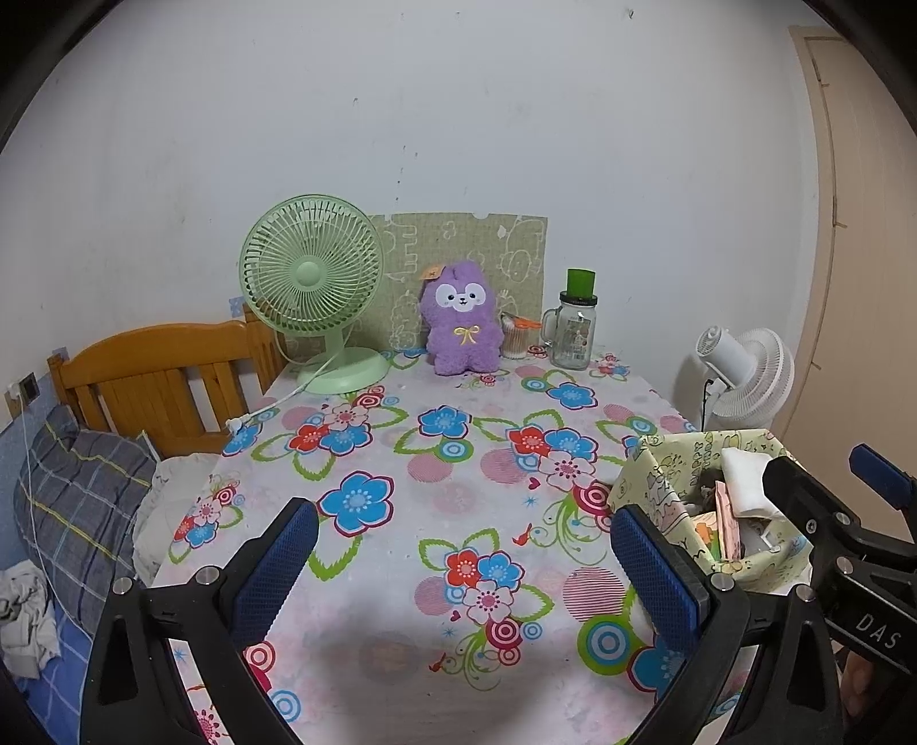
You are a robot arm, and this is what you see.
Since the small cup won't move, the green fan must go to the right in the image to meet it.
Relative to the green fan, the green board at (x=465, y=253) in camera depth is farther.
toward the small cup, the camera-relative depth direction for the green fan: farther
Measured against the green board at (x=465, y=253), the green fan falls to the left in the image.
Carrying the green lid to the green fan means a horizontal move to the left in the frame.
